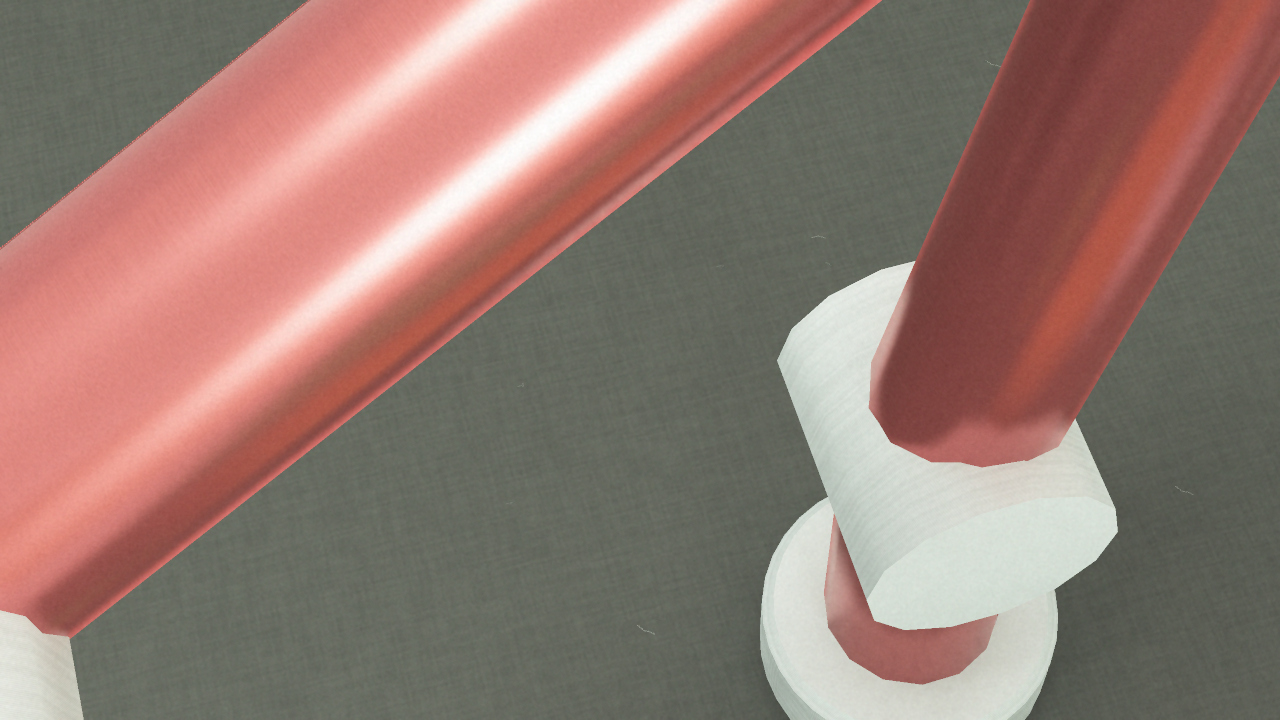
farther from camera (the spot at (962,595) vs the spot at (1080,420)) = spot at (1080,420)
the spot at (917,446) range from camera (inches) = 26.2
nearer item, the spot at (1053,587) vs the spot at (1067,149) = spot at (1067,149)
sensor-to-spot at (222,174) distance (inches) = 14.7
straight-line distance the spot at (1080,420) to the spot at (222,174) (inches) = 22.4
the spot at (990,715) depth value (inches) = 31.1
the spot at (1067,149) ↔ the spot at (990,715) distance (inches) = 11.7
